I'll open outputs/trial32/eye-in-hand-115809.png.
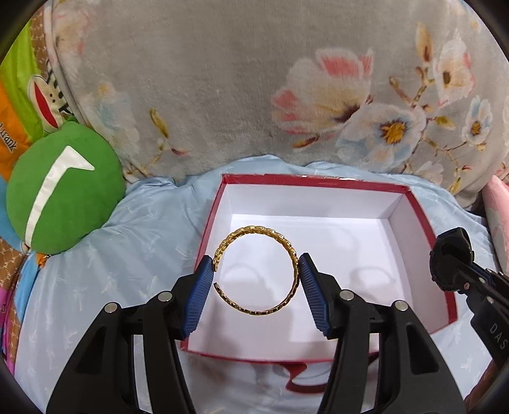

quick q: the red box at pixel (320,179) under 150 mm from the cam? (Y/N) N
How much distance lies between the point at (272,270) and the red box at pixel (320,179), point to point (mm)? Estimated: 156 mm.
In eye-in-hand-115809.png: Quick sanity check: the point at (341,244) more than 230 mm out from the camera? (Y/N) Y
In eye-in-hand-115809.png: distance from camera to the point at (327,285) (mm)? The depth is 84 mm.
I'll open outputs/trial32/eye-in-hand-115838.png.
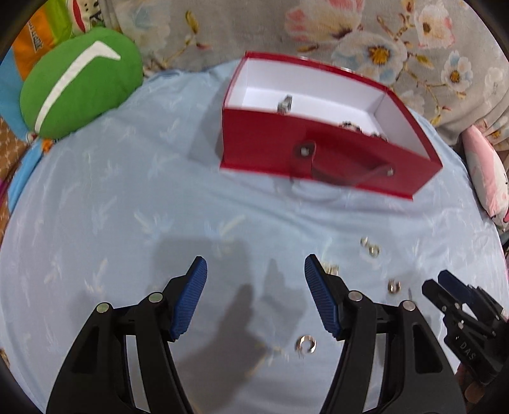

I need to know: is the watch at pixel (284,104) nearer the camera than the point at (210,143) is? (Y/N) N
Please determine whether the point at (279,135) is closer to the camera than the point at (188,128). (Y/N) Y
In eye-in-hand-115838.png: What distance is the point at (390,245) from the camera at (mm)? 210 mm.
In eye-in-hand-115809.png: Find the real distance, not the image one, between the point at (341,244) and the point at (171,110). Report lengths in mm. It comes to 386 mm.
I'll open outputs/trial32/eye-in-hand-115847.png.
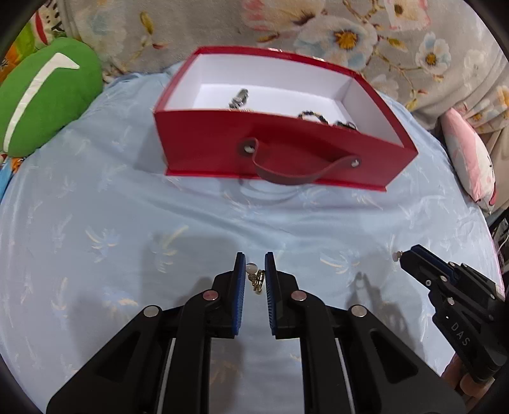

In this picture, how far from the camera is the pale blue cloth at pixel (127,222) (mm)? Roughly 181 mm.
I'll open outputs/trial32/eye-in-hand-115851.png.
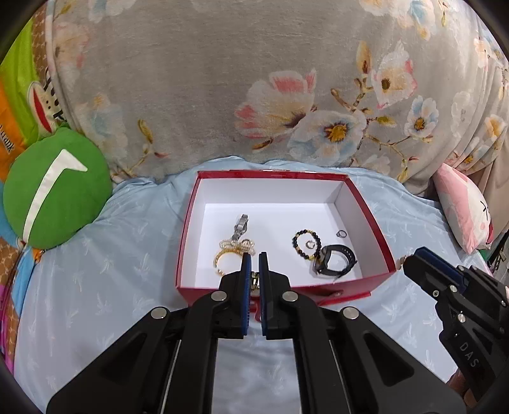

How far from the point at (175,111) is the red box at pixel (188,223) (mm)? Looks like 258 mm.
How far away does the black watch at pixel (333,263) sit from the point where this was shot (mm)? It's roughly 347 mm from the lens.
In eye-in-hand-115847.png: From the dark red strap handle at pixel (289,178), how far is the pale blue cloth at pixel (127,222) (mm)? approx 178 mm
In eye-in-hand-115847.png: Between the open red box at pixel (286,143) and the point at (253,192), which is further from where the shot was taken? That would be the point at (253,192).
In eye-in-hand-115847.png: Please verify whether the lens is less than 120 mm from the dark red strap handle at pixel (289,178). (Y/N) N
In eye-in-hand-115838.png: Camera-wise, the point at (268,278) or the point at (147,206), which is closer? Should be the point at (268,278).
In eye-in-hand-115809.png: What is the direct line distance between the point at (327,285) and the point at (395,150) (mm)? That's roughly 427 mm.
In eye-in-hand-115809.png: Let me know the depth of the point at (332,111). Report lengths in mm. Roughly 302 mm.
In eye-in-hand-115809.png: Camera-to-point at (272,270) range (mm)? Around 278 mm.
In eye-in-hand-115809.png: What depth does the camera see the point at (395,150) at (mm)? About 351 mm.
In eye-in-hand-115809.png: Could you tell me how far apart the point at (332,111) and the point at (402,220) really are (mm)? It's about 237 mm.
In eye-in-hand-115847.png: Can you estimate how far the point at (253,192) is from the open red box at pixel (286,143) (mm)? Looks like 69 mm.
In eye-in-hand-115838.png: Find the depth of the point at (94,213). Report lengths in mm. It's about 191 mm away.
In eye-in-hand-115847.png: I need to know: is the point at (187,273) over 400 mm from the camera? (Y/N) N
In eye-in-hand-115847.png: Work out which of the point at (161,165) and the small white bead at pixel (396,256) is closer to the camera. Looks like the small white bead at pixel (396,256).
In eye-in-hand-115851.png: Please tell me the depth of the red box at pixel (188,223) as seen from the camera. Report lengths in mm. The red box at pixel (188,223) sits about 296 mm away.
